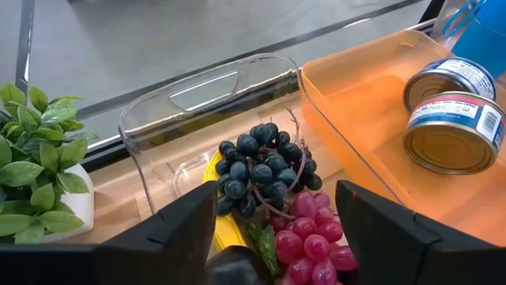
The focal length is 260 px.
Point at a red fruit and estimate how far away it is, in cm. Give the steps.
Pixel: (288, 242)
Edge pixels: (289, 231), (289, 262)
Apparent size = 262 - 231 = 31 px
True size ≈ 2.1 cm
Distance = focal length · true size / apparent size = 260 · 2.1 / 31 = 17.6 cm
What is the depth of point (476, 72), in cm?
26.3
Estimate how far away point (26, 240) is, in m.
0.171
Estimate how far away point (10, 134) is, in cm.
17.9
